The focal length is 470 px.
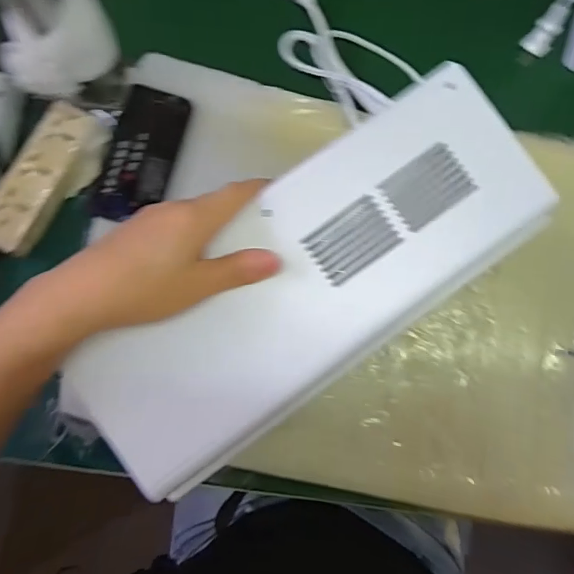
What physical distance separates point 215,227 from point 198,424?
0.132 m

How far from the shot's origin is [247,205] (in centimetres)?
32.0

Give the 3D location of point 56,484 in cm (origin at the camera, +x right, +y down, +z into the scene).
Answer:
(-32.8, 28.2, 68.3)

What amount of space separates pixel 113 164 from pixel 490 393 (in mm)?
477

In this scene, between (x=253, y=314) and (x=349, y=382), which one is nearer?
(x=253, y=314)

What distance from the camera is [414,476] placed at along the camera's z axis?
0.495 metres

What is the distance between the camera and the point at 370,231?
12.92 inches

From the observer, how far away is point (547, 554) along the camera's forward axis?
1.661 feet

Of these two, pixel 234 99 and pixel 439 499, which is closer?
pixel 439 499

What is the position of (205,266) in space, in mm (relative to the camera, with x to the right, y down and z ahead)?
(-52, -13, 306)

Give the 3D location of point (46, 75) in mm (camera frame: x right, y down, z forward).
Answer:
(-221, -194, 441)

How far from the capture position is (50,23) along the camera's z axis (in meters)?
0.420

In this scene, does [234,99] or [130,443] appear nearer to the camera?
[130,443]

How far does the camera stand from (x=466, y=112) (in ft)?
1.102

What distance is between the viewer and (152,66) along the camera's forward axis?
1.774 feet

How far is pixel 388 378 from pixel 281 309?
9.12 inches

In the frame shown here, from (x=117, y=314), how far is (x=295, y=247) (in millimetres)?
122

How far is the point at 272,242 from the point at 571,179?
0.401m

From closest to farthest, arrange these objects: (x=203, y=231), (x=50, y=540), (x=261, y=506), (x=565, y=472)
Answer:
(x=203, y=231)
(x=565, y=472)
(x=261, y=506)
(x=50, y=540)

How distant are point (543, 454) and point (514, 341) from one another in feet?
0.398

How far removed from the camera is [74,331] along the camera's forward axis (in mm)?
272

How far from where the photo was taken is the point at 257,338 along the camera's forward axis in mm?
324

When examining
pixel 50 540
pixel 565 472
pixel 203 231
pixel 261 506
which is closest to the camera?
pixel 203 231
